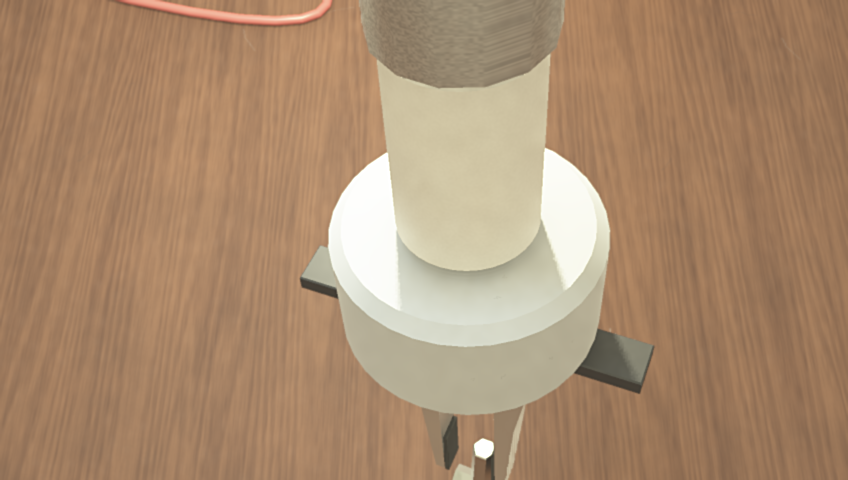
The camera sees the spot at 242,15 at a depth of 27.3 inches.
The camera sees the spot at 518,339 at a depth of 10.1 inches.
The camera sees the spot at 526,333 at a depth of 10.1 inches.
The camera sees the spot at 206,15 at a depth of 27.3 inches.
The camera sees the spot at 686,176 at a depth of 25.4 inches.
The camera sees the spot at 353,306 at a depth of 10.6 inches.
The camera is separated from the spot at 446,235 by 10.0 inches.
